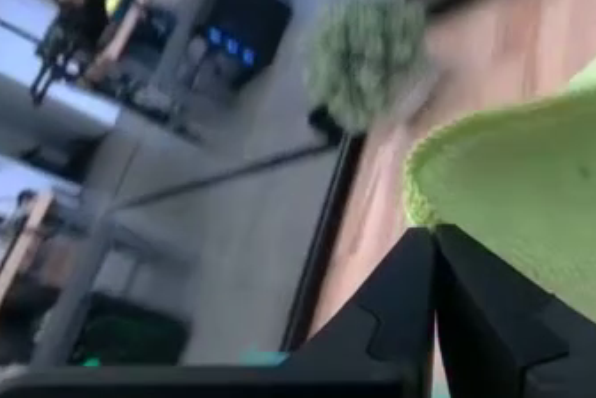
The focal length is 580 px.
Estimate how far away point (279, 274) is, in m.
2.339
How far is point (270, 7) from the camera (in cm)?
365.8
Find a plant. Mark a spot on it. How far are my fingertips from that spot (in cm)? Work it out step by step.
Where the fingertips would meet: pixel (429, 252), depth ≈ 11.0 cm
Plant: pixel (368, 50), depth ≈ 54.8 cm
Forward = object depth − fingertip depth = 54.8 − 11.0 = 43.8 cm
Right of the fingertips ≈ -1.8 cm
Down from the fingertips ≈ -11.5 cm
Total distance = √(forward² + right² + down²) = √(43.8² + (-1.8)² + (-11.5)²) = 45.3 cm
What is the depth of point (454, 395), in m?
0.088
